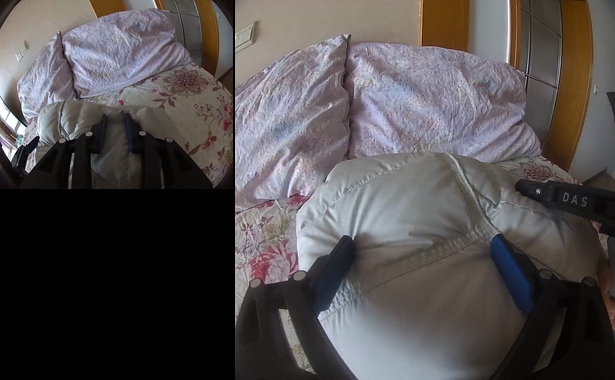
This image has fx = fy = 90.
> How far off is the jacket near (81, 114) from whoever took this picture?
0.117 metres.
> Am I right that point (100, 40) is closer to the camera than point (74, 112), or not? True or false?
False.
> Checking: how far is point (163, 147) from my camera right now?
0.062 metres.
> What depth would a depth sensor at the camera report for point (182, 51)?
0.288 metres.
